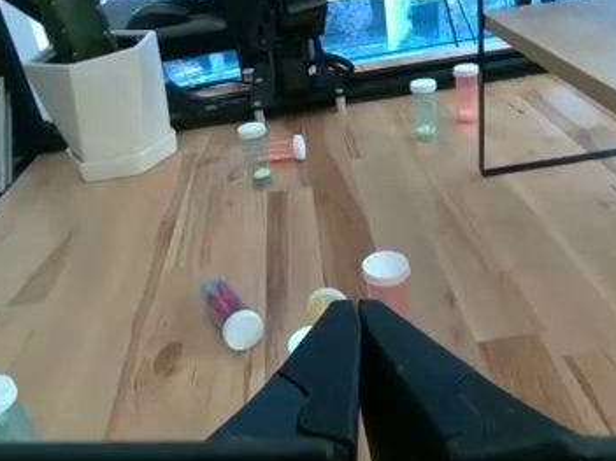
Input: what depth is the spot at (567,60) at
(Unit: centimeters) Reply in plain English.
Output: Roughly 32.9 centimeters.
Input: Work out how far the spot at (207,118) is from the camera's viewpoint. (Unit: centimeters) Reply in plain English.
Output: Looks like 75.2 centimeters.
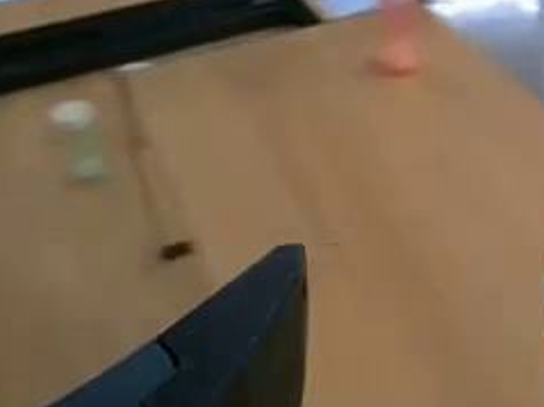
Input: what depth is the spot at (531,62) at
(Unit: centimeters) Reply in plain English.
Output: Roughly 209.8 centimeters.
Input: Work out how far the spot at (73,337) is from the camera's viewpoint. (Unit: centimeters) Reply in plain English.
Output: Looks like 48.0 centimeters.
